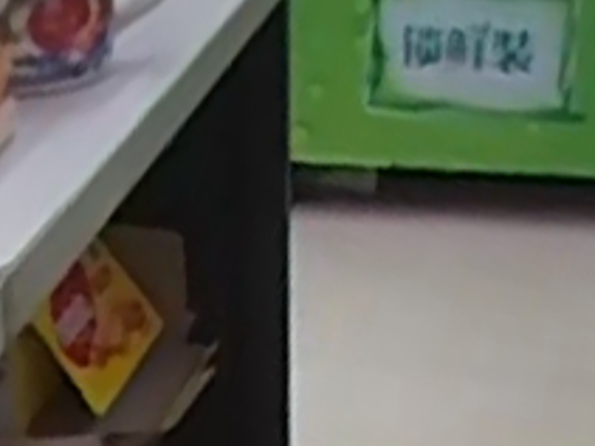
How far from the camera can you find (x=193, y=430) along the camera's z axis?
127.1 centimetres

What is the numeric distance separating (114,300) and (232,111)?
21.3 centimetres

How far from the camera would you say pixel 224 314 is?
4.346 feet

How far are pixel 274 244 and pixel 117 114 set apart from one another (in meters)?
0.49

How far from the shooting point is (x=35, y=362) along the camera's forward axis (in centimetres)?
114.2

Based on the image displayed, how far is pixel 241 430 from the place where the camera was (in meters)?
1.34

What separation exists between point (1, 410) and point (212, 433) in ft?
0.71

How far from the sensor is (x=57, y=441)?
44.71 inches

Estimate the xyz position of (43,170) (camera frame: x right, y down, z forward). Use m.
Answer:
(-0.109, -0.022, 0.727)

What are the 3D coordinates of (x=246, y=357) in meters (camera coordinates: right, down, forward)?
(-0.039, 0.103, 1.315)

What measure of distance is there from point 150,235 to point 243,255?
0.252ft

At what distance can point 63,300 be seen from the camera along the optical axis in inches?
48.50

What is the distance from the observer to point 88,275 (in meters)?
1.27

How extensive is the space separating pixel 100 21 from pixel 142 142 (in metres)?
0.10

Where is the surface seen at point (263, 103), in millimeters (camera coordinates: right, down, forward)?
(-23, -83, 1185)

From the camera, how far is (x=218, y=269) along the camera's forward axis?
1.28 m

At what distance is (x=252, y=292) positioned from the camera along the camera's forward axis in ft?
4.20

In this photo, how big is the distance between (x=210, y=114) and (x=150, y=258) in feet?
0.67
